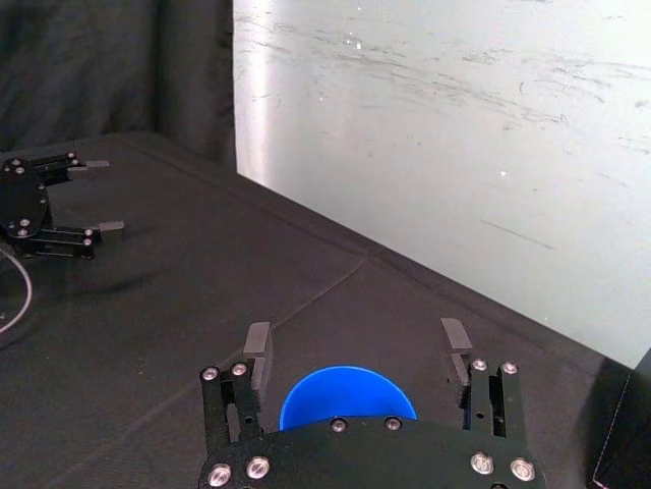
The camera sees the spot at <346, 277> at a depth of 44.3 centimeters.
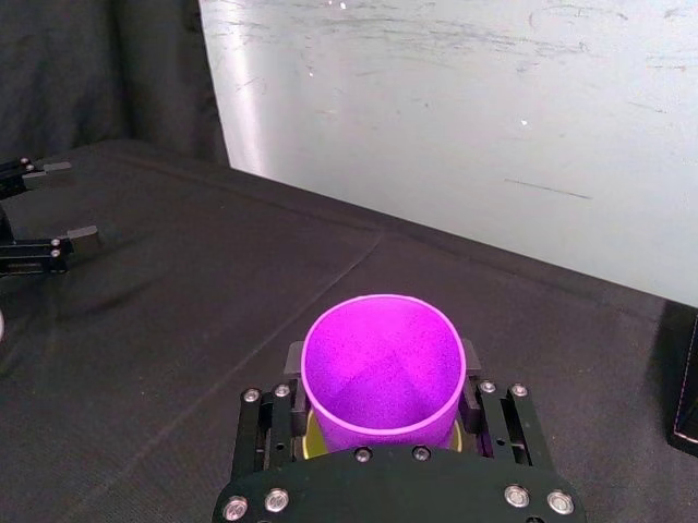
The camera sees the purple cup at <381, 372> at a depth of 20.0 centimeters.
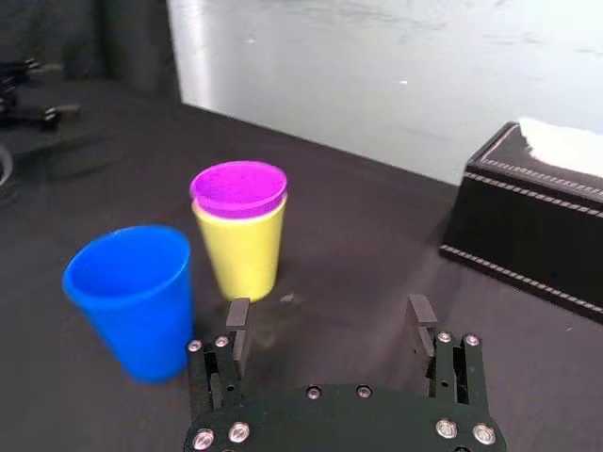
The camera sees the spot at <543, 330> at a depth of 27.4 centimeters.
